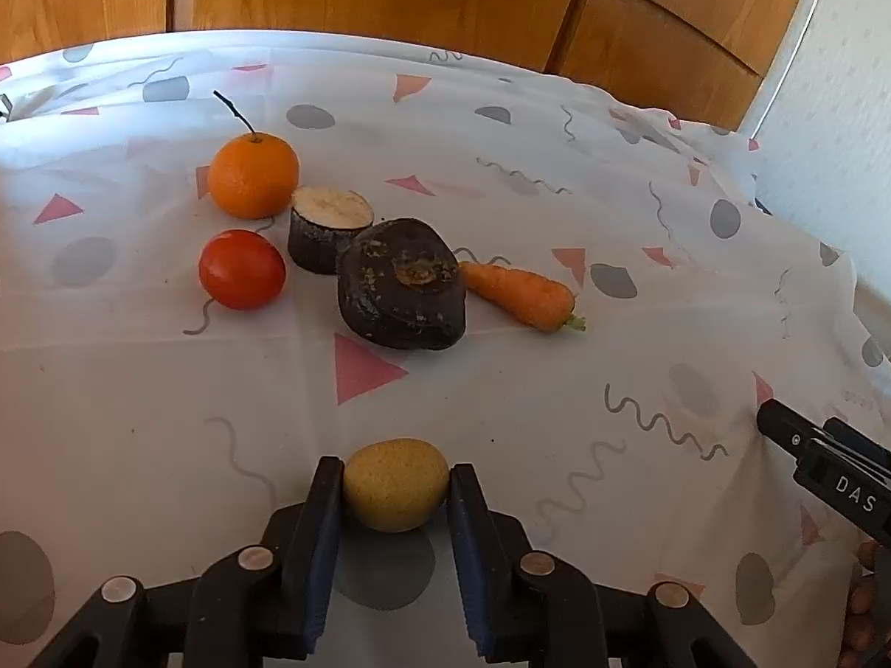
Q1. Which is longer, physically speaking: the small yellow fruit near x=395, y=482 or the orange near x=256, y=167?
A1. orange

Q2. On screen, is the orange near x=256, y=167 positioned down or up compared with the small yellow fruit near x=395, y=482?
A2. up

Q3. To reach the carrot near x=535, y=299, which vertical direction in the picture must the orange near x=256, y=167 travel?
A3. down

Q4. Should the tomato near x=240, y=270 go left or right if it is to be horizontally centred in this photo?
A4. right

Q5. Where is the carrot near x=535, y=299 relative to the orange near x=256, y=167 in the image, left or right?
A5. right

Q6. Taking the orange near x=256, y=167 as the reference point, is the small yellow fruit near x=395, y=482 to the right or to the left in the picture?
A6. right

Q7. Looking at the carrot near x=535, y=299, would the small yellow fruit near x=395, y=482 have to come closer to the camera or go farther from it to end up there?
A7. farther

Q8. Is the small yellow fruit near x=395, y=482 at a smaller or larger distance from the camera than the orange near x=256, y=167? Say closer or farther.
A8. closer

